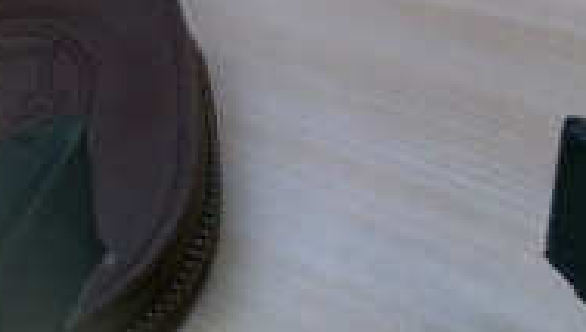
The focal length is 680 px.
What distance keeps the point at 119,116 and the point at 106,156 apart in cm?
1.0

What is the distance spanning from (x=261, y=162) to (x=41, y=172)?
90 millimetres

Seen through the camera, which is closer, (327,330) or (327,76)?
(327,330)

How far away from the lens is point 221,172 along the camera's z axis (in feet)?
0.55

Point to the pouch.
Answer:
[23, 116]

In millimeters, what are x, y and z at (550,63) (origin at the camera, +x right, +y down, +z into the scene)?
(64, -26, 169)

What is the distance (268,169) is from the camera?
0.549 feet

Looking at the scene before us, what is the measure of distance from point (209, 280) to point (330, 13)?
0.265 ft

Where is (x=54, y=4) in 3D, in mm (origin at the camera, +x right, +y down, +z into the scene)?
(-61, -41, 168)

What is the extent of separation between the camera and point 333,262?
154 millimetres

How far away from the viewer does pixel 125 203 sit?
0.449 feet

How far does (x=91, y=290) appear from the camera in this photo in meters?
0.13

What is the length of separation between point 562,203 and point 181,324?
8.8 centimetres

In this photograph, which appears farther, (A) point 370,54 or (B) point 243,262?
(A) point 370,54

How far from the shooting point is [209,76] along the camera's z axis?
0.18m

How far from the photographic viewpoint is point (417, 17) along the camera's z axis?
18.2 centimetres

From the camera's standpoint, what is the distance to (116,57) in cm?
15.6

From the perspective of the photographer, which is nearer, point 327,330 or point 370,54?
point 327,330
